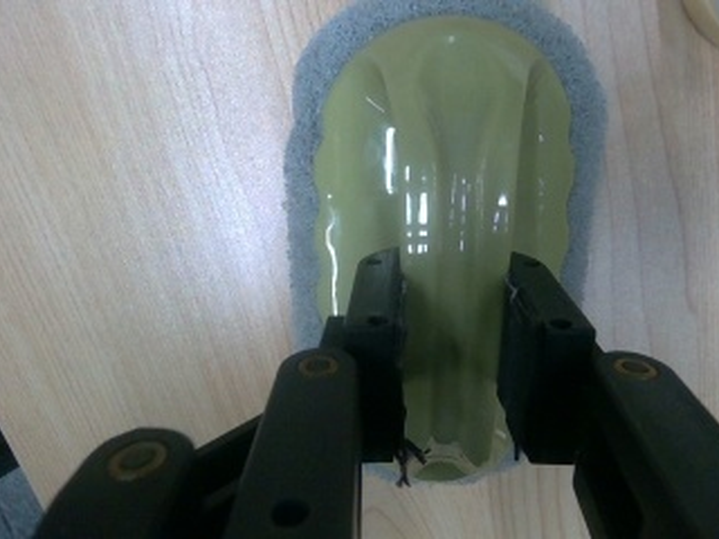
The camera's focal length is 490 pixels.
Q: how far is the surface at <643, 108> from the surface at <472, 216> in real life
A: 100 mm
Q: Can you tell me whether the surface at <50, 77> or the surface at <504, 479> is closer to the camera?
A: the surface at <50, 77>
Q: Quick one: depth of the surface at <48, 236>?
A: 168 mm
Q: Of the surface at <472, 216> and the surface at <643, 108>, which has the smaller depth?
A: the surface at <472, 216>
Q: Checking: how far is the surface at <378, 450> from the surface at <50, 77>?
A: 148 mm
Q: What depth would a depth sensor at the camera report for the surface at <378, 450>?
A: 79 mm
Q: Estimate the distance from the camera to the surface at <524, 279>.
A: 86 mm
